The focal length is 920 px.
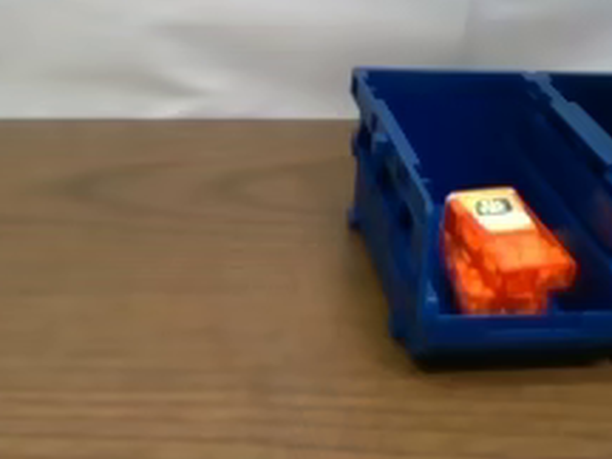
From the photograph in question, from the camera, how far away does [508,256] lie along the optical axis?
0.40 metres

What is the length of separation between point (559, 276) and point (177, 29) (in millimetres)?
304

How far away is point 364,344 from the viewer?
41.2cm

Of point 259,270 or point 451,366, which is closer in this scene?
point 451,366

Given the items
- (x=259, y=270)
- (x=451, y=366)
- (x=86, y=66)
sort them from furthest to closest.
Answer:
(x=86, y=66), (x=259, y=270), (x=451, y=366)

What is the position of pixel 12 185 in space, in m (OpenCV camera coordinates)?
(-0.168, -0.025, 0.522)

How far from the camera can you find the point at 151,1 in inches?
22.62

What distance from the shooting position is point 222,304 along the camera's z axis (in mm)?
432

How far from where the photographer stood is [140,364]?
388 mm

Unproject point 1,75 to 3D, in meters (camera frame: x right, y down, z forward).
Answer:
(-0.196, -0.099, 0.586)

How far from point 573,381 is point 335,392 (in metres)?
0.10

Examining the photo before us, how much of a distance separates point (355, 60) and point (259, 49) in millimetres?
64

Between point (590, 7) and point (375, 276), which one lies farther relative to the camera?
point (590, 7)

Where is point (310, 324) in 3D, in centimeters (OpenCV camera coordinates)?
(0.2, 4.4, 42.3)

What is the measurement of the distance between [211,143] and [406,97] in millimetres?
154

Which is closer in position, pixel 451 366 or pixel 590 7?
pixel 451 366

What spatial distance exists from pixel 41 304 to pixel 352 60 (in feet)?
0.93

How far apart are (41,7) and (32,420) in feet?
1.01

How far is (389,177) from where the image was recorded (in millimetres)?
422

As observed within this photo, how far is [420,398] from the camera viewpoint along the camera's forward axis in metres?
0.38

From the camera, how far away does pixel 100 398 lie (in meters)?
0.37

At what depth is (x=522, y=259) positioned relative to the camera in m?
0.40

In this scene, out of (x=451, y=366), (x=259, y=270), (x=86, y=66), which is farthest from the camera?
(x=86, y=66)
